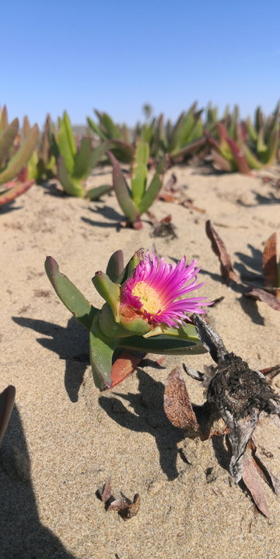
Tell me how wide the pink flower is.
about 3.0 in

